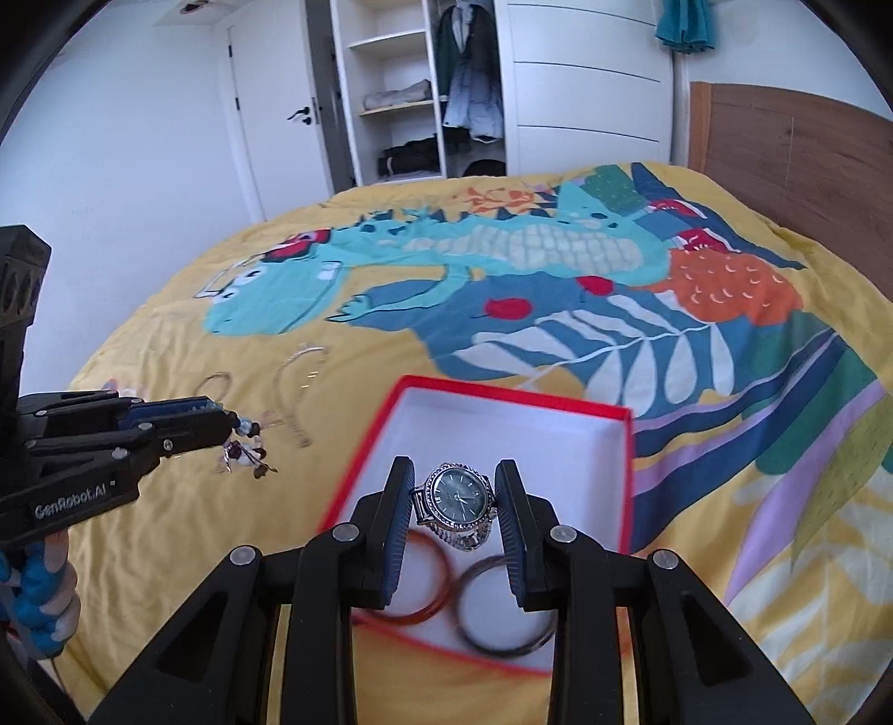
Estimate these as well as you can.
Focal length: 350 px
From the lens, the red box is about 11 in away.
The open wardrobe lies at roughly 45 in from the camera.
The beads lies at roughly 6 in from the camera.
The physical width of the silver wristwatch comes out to 1 in.
